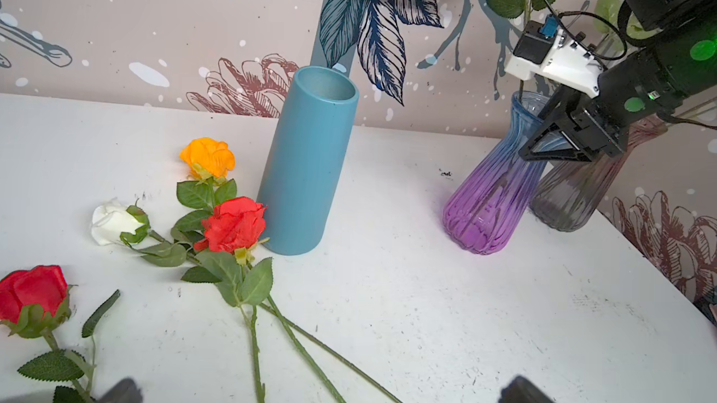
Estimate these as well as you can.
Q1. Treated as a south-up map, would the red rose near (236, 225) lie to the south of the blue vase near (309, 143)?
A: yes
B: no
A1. B

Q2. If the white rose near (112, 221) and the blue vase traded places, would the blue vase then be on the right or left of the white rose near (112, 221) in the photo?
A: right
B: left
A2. B

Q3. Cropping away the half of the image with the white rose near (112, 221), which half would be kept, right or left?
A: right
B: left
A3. A

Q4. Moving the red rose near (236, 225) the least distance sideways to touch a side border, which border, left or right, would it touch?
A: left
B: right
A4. A

